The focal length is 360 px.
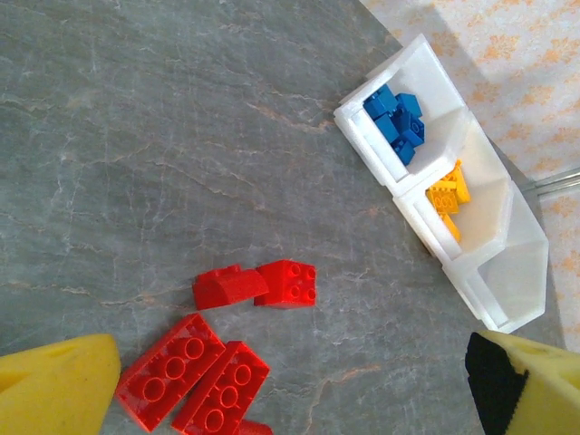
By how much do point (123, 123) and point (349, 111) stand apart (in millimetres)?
221

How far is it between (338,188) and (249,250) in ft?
0.45

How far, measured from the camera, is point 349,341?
0.34 m

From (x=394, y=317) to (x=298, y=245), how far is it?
147mm

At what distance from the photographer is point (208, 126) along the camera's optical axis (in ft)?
1.00

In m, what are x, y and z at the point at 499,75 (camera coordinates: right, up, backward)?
(0.392, 0.261, -0.646)

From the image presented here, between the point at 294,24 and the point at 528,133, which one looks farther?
the point at 528,133

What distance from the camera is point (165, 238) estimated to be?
254 millimetres

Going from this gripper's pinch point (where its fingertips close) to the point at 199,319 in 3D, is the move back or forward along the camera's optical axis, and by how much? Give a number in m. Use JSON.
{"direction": "forward", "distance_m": 0.136}

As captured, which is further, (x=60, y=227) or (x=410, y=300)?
(x=410, y=300)

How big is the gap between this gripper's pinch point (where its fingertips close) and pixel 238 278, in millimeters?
145

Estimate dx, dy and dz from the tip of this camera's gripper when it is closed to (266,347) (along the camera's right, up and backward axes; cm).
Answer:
(-1.6, -6.7, -18.7)

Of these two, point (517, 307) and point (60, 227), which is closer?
point (60, 227)

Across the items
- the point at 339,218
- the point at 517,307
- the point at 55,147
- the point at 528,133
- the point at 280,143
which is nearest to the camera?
the point at 55,147

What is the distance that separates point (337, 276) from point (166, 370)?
188 millimetres

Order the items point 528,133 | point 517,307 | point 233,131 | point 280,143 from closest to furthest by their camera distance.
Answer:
point 233,131, point 280,143, point 517,307, point 528,133

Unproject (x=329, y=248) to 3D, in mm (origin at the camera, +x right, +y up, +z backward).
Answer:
(43, -30, -353)

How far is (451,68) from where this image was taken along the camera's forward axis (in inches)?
25.52

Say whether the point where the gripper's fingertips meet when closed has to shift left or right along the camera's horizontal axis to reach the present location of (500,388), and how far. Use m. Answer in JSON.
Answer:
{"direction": "right", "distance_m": 0.045}

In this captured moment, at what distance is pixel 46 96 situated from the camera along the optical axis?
0.23 metres

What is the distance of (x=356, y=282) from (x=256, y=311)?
12.5 centimetres

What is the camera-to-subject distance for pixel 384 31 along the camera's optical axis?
1.855 ft

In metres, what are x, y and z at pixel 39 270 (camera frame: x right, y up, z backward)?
(-0.142, -0.030, -0.203)

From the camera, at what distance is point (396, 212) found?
0.44m

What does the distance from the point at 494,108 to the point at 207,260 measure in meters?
0.70

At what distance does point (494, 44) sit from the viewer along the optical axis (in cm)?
59.8

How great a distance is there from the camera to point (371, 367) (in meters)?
0.34
